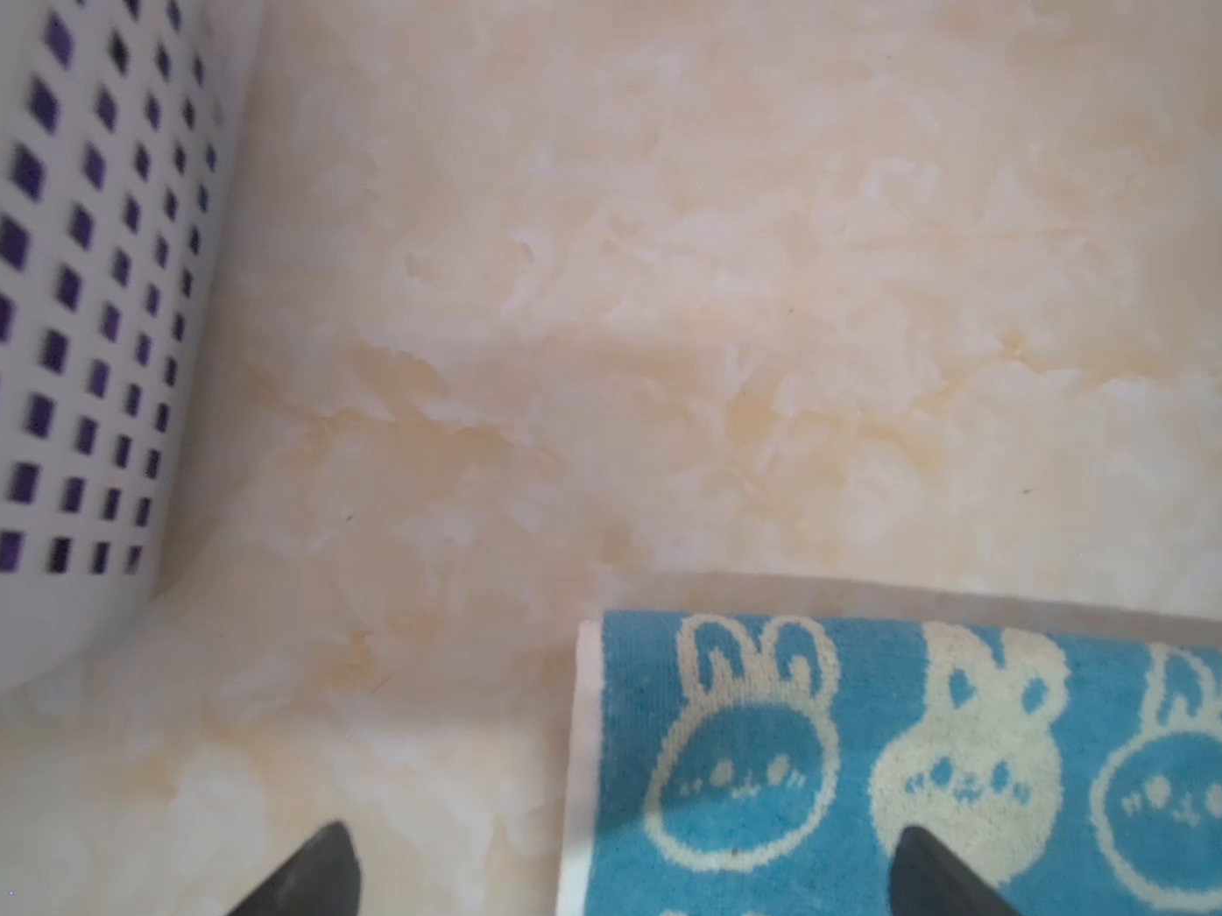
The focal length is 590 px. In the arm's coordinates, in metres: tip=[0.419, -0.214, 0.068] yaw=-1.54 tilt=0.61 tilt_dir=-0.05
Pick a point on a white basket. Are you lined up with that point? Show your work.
White basket: at (18, 140)
Going straight down, the gripper lands at: (601, 781)
Gap right in the picture ≈ -0.087 m
Gap up in the picture ≈ 0.100 m
Picture right, in the arm's axes = (cos(yaw), sin(yaw)) = (cos(-1.54), sin(-1.54)) = (0.031, -1.000)
Picture up, in the arm's axes = (-sin(yaw), cos(yaw)) = (1.000, 0.031)
Move = gap right * picture right + gap up * picture up = -0.087 * (0.031, -1.000) + 0.100 * (1.000, 0.031) = (0.097, 0.090) m
Target = tip + move = (0.419, -0.214) + (0.097, 0.090) = (0.516, -0.124) m
Length of the move = sqrt(0.097^2 + 0.090^2) = 0.132 m
Lined up (within 0.02 m)? 0.132 >= 0.02, so no
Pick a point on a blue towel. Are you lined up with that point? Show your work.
Blue towel: at (1210, 812)
Going straight down, the gripper lands at: (601, 781)
Gap right in the picture ≈ 0.158 m
Gap up in the picture ≈ -0.011 m
Picture right, in the arm's axes = (cos(yaw), sin(yaw)) = (cos(-1.54), sin(-1.54)) = (0.031, -1.000)
Picture up, in the arm's axes = (-sin(yaw), cos(yaw)) = (1.000, 0.031)
Move = gap right * picture right + gap up * picture up = 0.158 * (0.031, -1.000) + (-0.011) * (1.000, 0.031) = (-0.006, -0.158) m
Target = tip + move = (0.419, -0.214) + (-0.006, -0.158) = (0.413, -0.372) m
Length of the move = sqrt((-0.006)^2 + (-0.158)^2) = 0.158 m
Lined up (within 0.02 m)? 0.158 >= 0.02, so no
